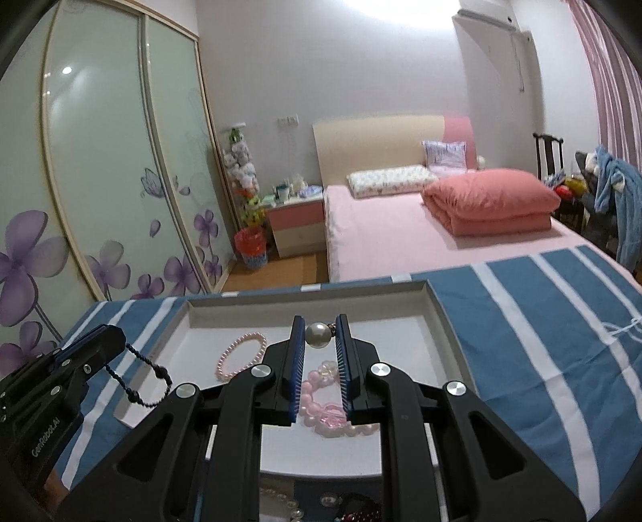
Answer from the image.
Point (380, 135) has a depth from the camera of 72.9 in.
The depth of the large round pearl at (317, 335) is 4.7 in.
The real-world distance between the large round pearl at (317, 335) and point (268, 303) is approximately 7.9 in.
Of point (281, 246) and point (510, 193), the one sitting further away is point (281, 246).
The estimated depth of point (376, 231) from the camera is 48.0 in.
